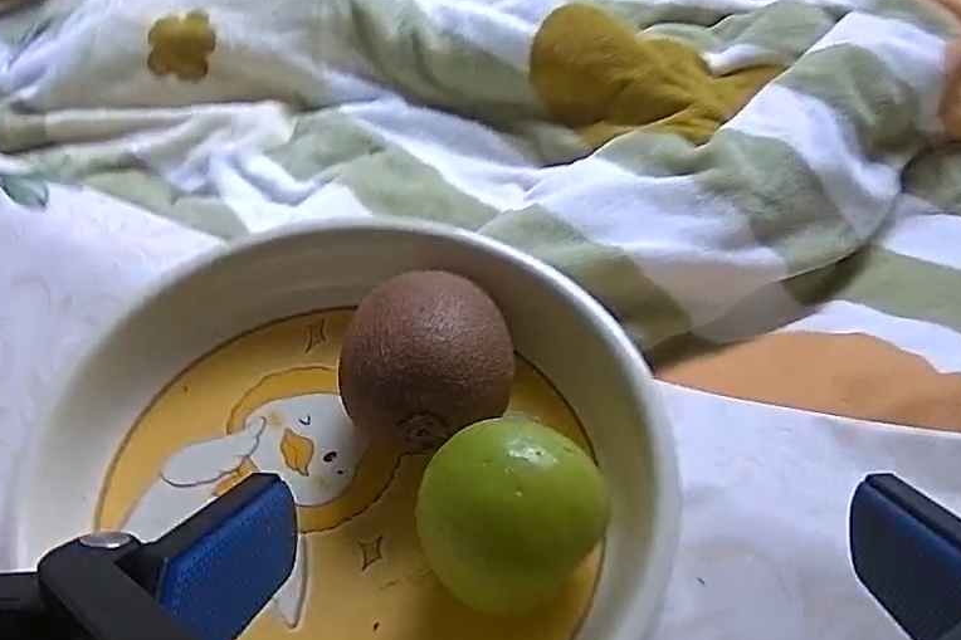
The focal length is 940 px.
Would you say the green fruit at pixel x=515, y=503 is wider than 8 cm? no
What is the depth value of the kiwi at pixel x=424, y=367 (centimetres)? approximately 26.3 cm
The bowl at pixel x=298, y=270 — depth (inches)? approximately 12.3 in
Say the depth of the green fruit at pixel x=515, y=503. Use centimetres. approximately 22.4 cm
